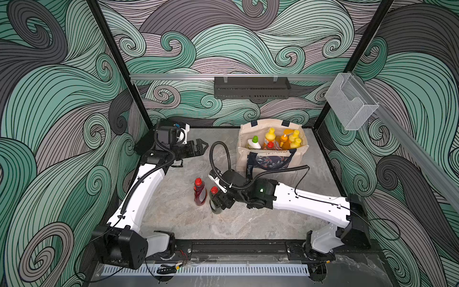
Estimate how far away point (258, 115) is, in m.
1.210
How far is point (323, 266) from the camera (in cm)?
70.8
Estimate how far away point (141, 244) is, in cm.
43.0
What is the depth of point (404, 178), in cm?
66.3
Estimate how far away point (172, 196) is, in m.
0.911
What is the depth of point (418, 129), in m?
0.617
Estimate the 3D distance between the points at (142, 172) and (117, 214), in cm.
11.9
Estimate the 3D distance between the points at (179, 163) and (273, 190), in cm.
69.8
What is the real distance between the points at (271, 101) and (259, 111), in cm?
10.4
